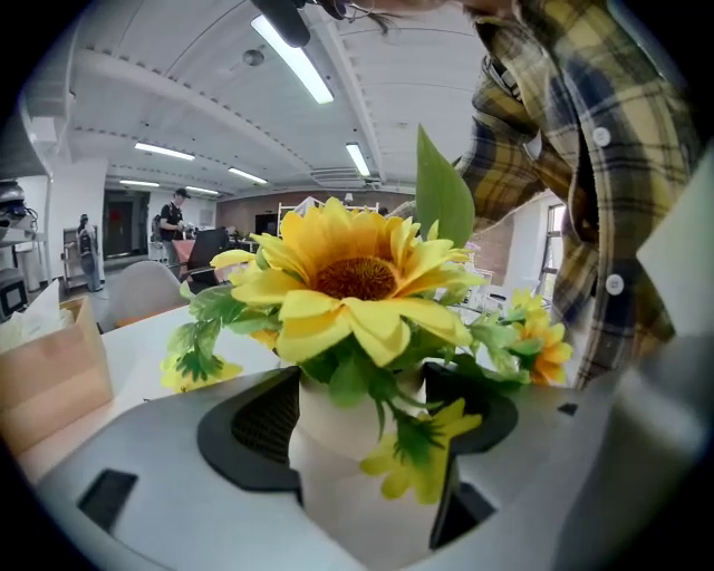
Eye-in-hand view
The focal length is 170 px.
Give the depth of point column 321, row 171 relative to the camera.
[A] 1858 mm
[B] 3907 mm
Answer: B
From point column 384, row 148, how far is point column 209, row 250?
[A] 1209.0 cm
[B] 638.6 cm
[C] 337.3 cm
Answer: C
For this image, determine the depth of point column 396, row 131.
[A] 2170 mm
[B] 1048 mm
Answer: A
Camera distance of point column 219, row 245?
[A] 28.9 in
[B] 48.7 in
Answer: B
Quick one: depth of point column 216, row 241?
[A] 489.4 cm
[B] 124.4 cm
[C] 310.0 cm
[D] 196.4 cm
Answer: B
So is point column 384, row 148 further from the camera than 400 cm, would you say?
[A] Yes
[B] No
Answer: B
